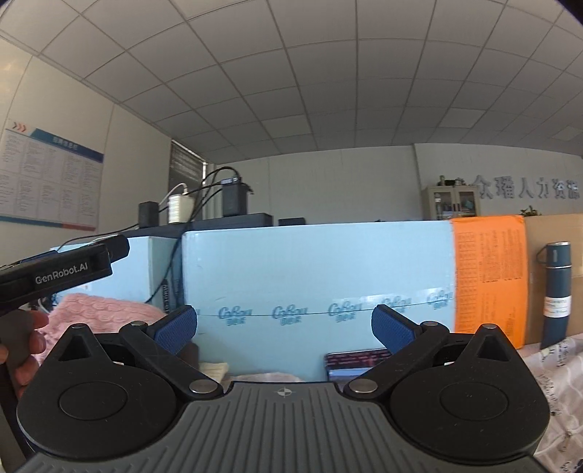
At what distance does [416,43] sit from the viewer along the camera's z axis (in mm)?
1634

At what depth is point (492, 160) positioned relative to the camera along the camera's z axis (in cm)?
337.4

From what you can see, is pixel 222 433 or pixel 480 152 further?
pixel 480 152

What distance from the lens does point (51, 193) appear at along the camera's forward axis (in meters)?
1.624

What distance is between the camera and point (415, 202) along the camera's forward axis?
3800 mm

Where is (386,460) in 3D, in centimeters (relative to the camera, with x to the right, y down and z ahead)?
(1.9, 3.9, 3.4)

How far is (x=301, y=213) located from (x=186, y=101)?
2389 millimetres

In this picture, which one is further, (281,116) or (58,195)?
(281,116)

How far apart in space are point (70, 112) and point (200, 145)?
2.204 m

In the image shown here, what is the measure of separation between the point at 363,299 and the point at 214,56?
7.771 ft

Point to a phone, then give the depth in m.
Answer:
[355,360], 0.398 m

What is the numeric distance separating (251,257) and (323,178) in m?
3.944

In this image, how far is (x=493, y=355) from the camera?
0.067 metres

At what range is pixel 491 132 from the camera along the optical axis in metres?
2.967

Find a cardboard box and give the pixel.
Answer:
(558,233)

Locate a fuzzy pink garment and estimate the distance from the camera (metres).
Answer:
(106, 309), 0.345 metres

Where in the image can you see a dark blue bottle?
(556, 291)

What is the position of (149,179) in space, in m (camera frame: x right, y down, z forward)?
(-1.612, -0.765, 2.987)

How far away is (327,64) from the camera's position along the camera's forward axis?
2.094m

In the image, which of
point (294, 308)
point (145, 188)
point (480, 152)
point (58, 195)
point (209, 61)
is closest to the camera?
point (294, 308)

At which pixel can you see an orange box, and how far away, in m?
(488, 277), 0.429 m

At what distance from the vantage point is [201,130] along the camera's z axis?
10.829 ft
